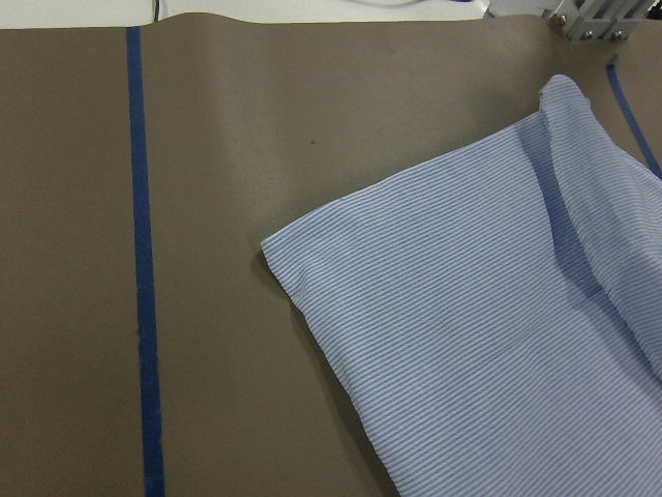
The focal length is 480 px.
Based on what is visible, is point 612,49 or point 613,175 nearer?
point 613,175

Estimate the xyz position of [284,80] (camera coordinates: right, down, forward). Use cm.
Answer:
(-3.5, -13.0, 36.5)

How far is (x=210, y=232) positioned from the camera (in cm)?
30.7

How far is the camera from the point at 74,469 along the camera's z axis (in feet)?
0.806

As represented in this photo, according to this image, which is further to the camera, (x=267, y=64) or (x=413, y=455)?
(x=267, y=64)

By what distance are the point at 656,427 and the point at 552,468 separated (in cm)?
7.8

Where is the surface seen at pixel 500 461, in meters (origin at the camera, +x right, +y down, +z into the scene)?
(0.096, 0.120, 0.274)

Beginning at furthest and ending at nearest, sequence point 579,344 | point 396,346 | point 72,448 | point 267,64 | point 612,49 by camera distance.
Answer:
point 612,49, point 267,64, point 579,344, point 396,346, point 72,448

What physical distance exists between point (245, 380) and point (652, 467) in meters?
0.248

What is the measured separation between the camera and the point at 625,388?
0.305 metres

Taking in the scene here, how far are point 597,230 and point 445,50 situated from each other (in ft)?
0.622

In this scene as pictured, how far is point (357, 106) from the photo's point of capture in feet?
1.203

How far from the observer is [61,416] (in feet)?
0.833

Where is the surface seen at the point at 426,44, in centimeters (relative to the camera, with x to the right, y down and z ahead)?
(8.0, -17.3, 40.2)

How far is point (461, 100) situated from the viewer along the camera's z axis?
0.384 m

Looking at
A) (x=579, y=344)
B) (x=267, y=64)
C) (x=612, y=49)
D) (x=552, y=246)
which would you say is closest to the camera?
(x=579, y=344)

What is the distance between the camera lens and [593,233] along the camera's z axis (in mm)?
345

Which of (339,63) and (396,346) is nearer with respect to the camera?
(396,346)

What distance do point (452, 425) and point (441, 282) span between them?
8.8 cm

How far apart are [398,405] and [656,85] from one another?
373 mm

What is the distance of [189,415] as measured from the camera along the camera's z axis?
26.4 centimetres

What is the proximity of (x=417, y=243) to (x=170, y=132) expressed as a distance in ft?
0.610

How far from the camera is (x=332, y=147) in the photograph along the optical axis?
1.145 ft
